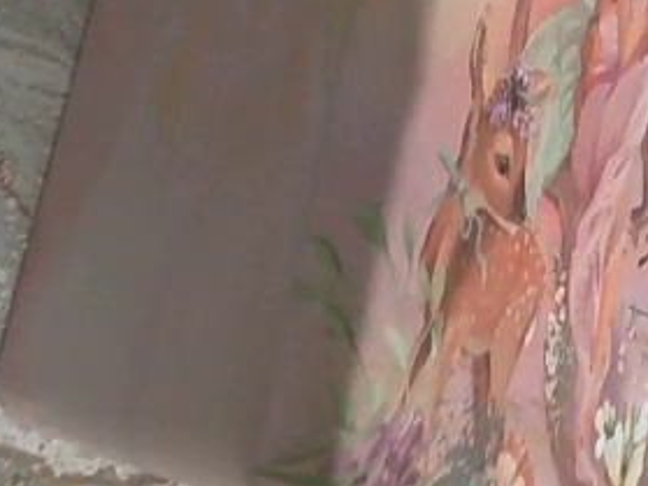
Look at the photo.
Q: checking depth order, the spot at pixel (382,333) or the spot at pixel (108,129) nearer the camera?
A: spot at pixel (382,333)
Q: Report the depth value at the spot at pixel (605,377). [centimeters] Leave out the unit.
A: 20.3
Q: Where along the depth axis is the spot at pixel (500,410), counting from the camera? [centimeters] Leave out the unit.
A: 16.6
Q: Work out how far the spot at pixel (19,152) is from the camera's viewpoint. [centimeters] Leave out the unit.
A: 18.0
